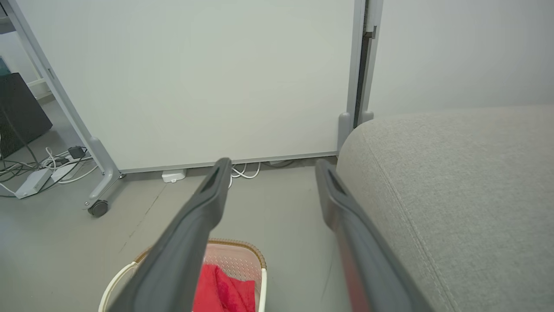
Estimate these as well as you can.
Would the surface at (375,206) be more than 600mm from the camera in this shot? Return a boolean.
=> false
Compared with the surface at (211,219), is the surface at (479,194) closer to the camera? Return a boolean.
=> false
I need to know: is the surface at (406,195) nearer the camera than the surface at (222,76) is? Return a boolean.
=> true
From the camera's point of view, is the surface at (80,89) more than 1700mm away? Return a boolean.
=> false
